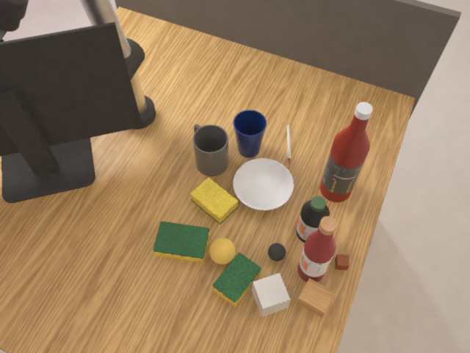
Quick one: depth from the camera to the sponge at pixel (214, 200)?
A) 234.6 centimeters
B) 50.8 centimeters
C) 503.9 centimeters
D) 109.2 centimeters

D) 109.2 centimeters

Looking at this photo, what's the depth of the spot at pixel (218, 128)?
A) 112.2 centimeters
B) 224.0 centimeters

A) 112.2 centimeters

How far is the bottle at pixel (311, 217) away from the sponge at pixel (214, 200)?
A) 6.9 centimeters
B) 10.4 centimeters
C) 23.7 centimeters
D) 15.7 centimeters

C) 23.7 centimeters

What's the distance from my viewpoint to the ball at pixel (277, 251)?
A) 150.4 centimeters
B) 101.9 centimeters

B) 101.9 centimeters

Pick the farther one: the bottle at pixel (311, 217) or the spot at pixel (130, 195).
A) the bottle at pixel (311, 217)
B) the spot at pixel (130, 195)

B) the spot at pixel (130, 195)

